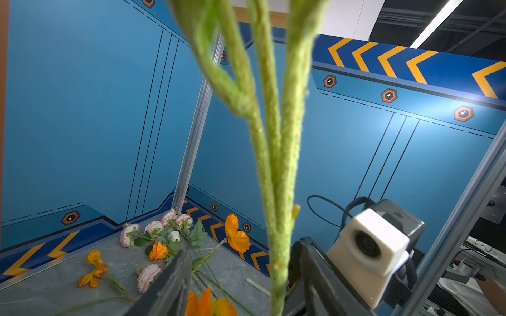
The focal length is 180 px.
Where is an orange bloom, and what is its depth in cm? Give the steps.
Location: (238, 238)
Edges: (226, 218), (244, 251)
Span in the image = sqrt((244 - 226)^2 + (251 - 218)^2) = 38 px
Real span ≈ 6.0 cm
Depth = focal length * real span / span in the image = 180 * 6.0 / 38 = 28.4 cm
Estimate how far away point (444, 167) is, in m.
0.55
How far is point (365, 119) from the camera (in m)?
0.62
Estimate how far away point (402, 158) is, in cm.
59.1
